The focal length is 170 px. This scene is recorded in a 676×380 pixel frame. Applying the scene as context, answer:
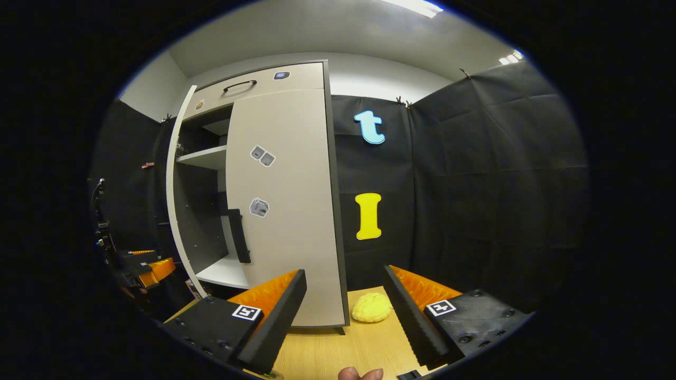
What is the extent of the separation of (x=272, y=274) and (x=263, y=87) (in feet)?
1.888

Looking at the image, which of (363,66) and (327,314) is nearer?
(327,314)

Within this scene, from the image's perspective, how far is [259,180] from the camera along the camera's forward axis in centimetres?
35.5

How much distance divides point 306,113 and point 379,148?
78.9 centimetres

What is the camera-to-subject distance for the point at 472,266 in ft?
2.063

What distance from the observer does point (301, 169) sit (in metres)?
0.365

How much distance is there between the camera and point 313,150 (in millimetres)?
369

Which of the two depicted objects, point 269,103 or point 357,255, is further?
point 357,255

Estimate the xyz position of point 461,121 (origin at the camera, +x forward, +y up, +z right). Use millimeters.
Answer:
(688, 462, 688)

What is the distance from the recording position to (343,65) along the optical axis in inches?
48.18

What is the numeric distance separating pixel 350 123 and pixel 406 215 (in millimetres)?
794

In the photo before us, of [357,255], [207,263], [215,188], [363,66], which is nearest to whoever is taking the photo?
[207,263]

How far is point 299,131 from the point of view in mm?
366

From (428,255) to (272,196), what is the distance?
105.5 centimetres

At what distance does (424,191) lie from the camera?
1013mm

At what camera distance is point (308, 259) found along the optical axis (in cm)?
36.7

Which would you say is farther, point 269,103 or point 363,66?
point 363,66

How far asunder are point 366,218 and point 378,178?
0.302 meters

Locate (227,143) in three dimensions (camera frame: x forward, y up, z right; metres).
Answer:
(0.344, 0.145, -0.280)

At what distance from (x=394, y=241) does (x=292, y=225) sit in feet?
2.937

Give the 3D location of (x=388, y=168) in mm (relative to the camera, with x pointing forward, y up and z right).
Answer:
(1070, 189, 325)

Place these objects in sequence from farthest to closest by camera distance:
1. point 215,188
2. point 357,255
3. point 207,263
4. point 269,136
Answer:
point 357,255
point 215,188
point 207,263
point 269,136

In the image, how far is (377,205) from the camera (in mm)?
1048
